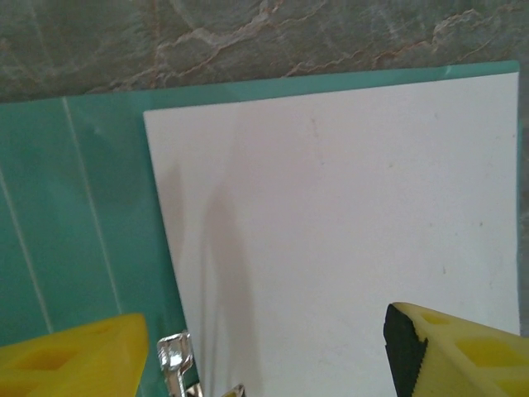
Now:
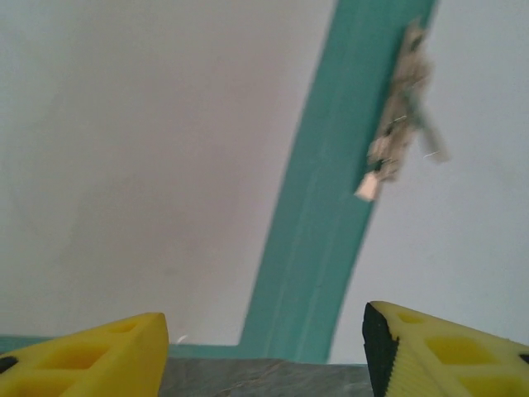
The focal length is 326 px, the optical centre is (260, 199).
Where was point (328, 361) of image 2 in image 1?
out of view
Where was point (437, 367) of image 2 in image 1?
on the gripper
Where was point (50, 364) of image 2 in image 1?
on the gripper
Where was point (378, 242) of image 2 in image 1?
out of view
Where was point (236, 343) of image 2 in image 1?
out of view
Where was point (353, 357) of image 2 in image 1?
out of view
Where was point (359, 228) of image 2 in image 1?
out of view
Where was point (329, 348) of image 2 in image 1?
out of view
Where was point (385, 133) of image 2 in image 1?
out of view
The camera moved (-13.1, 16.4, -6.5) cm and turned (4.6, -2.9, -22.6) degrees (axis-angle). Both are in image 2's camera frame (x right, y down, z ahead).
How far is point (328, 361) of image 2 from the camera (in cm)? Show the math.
Same point in image 1: out of view, so can't triangulate
Depth by eye ≈ 20.7 cm
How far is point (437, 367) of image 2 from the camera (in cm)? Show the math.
Same point in image 1: it moves with the camera, so can't triangulate
Depth by eye ≈ 5.8 cm
